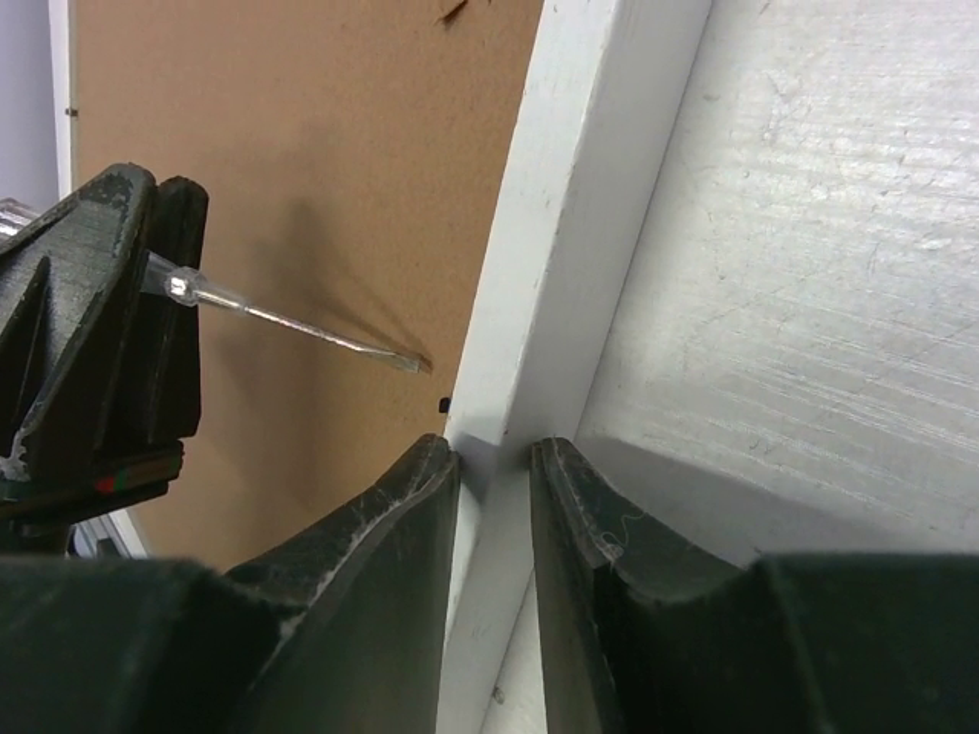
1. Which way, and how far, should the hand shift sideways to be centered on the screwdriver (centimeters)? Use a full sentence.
For the fingers to line up with the screwdriver, the hand should shift 8.9 cm to the left.
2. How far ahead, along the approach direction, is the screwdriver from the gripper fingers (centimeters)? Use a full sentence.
The screwdriver lies ahead of the gripper tips, along the gripper axis, by 5.5 cm.
